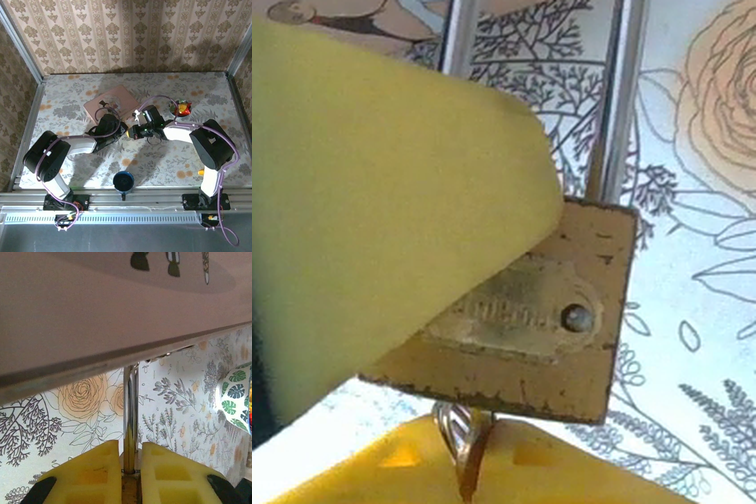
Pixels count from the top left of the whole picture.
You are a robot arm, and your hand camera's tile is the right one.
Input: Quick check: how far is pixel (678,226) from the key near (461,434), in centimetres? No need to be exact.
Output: ~6 cm
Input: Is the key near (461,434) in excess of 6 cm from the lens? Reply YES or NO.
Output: YES
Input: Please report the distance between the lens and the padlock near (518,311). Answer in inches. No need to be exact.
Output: ~3 in
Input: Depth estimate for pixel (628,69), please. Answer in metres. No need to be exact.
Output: ~0.08 m
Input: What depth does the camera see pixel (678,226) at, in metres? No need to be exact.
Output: ~0.13 m
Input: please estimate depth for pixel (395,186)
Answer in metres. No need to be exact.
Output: ~0.06 m
